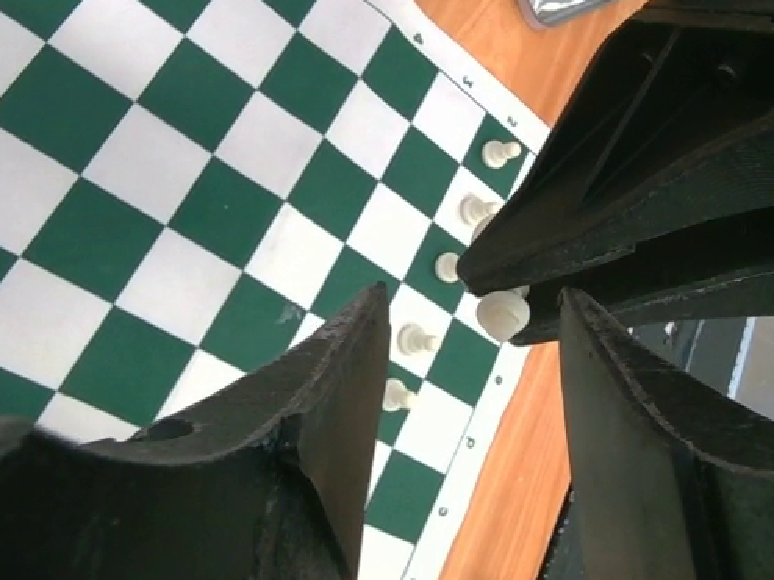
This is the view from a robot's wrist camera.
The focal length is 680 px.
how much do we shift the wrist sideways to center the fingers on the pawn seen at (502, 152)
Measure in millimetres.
right by 14
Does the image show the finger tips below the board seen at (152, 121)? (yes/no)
Yes
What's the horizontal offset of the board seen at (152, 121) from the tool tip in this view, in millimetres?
left by 135
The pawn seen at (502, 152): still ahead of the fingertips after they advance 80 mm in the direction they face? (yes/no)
Yes
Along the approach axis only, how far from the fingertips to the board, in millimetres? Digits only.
128
